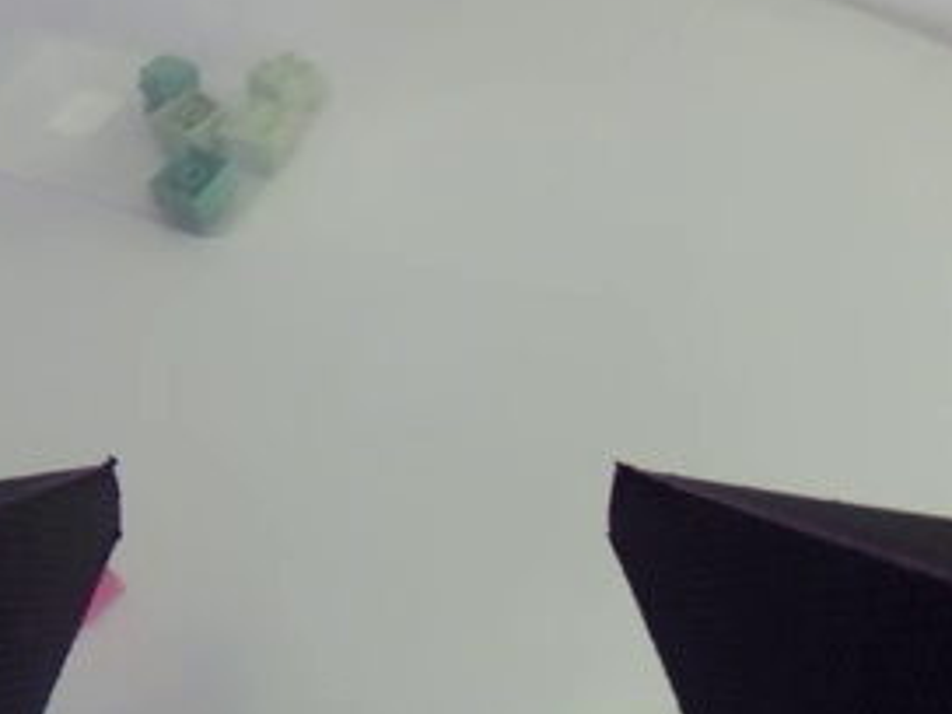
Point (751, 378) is 0 mm above the table.
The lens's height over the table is 271 mm.
